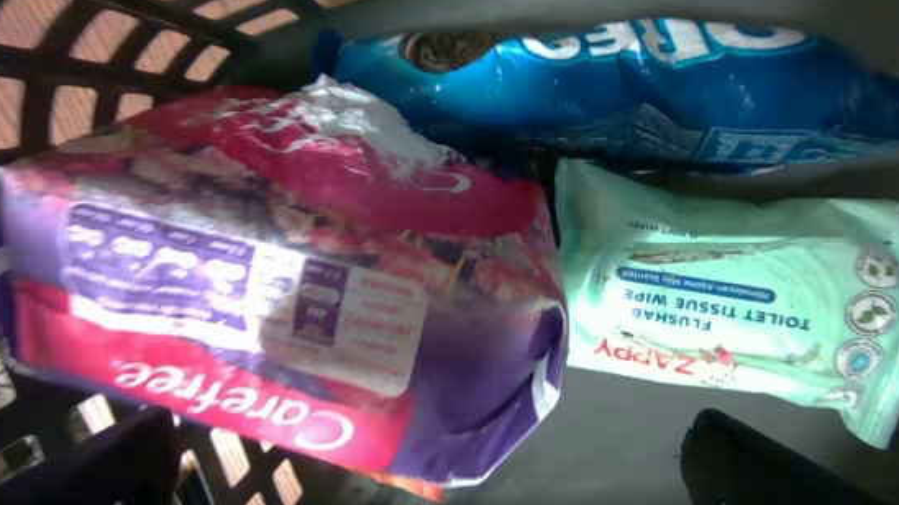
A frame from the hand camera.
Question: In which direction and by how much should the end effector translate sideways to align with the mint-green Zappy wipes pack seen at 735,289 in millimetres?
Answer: 101mm right

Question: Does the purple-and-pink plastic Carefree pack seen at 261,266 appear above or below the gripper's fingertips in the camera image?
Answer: above

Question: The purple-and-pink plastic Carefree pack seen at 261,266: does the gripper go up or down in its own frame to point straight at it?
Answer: up

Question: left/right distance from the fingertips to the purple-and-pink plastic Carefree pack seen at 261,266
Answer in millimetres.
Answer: 32mm left

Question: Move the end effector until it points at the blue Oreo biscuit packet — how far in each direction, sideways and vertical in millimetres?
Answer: 63mm right; 52mm up

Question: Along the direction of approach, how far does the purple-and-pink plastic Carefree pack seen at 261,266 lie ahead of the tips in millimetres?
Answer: approx. 22mm

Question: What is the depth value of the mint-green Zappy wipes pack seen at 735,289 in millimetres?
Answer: approx. 173mm

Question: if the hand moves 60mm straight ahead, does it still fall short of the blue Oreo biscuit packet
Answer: yes

